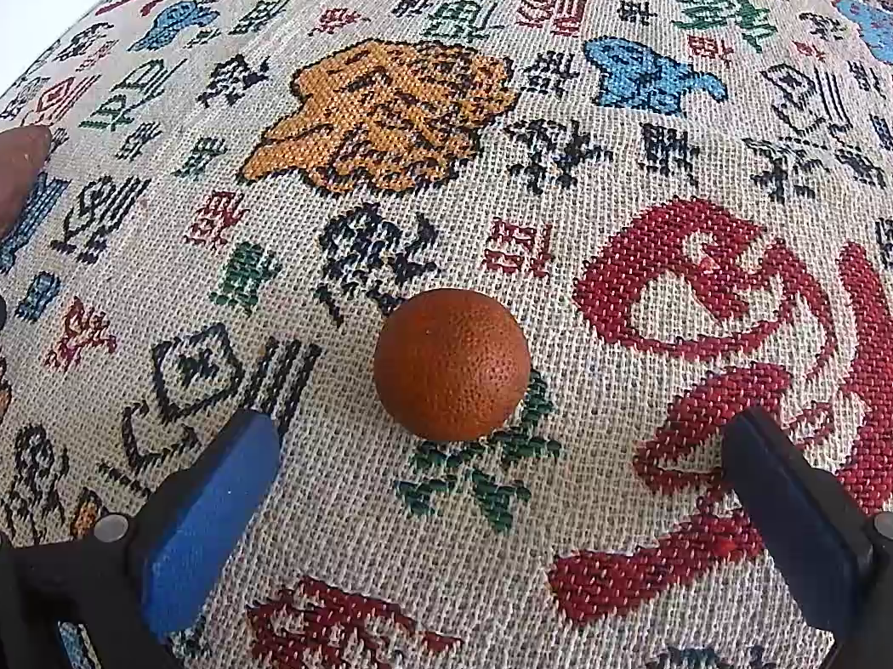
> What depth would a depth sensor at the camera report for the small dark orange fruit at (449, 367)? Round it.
9 centimeters
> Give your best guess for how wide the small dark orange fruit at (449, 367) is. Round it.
3 centimeters
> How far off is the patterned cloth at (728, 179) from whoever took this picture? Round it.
15 centimeters
